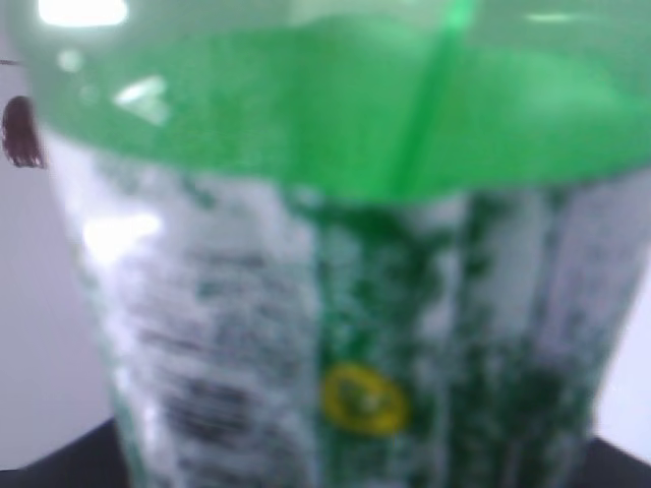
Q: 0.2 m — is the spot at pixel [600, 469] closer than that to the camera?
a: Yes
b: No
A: a
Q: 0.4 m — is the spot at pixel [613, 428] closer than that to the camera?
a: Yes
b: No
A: a
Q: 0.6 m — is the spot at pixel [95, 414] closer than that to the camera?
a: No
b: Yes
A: b
